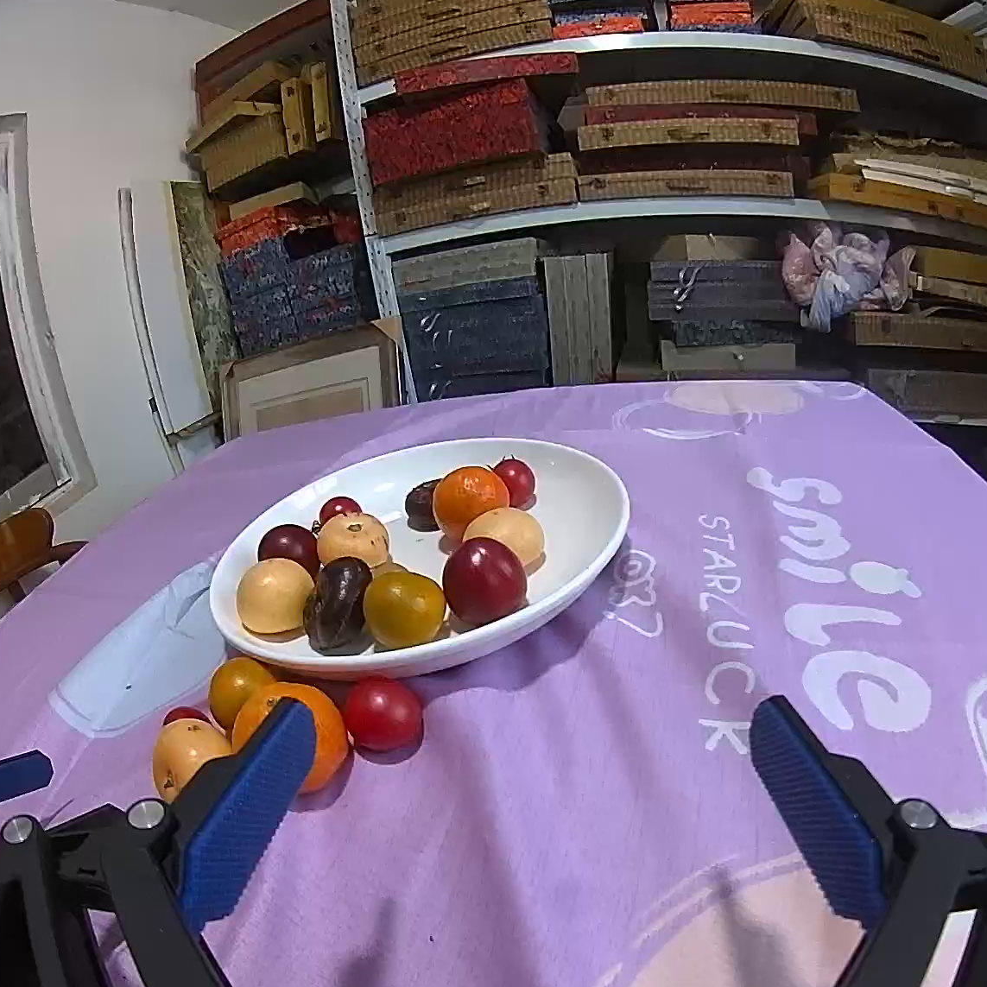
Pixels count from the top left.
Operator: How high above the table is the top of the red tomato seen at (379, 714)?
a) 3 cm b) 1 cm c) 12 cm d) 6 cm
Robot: a) 3 cm
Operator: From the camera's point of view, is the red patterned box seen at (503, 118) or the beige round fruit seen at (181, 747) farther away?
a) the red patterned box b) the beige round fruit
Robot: a) the red patterned box
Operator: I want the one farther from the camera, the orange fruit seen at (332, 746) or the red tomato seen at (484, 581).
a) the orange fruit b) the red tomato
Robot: b) the red tomato
